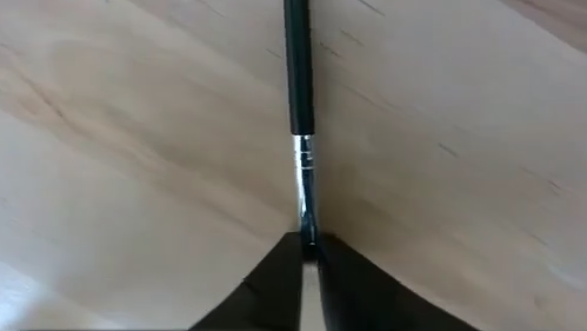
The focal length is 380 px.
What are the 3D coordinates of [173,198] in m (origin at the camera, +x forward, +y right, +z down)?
(0.092, -0.029, 0.008)

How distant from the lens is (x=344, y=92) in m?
0.085

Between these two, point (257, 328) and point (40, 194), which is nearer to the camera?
point (257, 328)

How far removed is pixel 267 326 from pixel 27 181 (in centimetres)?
7.5

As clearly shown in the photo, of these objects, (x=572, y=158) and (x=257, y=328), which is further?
(x=572, y=158)

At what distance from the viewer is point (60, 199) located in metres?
0.093

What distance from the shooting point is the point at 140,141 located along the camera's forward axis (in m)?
0.089

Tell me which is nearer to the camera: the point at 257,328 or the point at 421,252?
the point at 257,328

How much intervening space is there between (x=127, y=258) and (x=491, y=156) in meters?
0.092

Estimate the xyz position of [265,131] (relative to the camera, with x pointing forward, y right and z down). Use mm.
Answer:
(87, -6, -8)

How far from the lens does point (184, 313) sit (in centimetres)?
9.9

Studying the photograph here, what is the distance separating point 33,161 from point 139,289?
0.041m

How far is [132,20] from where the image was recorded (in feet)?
0.273

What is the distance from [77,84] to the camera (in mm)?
87

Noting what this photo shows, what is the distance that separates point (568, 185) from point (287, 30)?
7.2cm

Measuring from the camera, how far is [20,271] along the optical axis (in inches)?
3.87

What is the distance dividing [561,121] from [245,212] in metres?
0.073

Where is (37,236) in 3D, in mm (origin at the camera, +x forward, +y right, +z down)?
(96, -67, 18)

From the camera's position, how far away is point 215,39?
0.273 ft

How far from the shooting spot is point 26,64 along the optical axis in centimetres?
8.6

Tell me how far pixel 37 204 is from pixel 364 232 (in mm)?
82
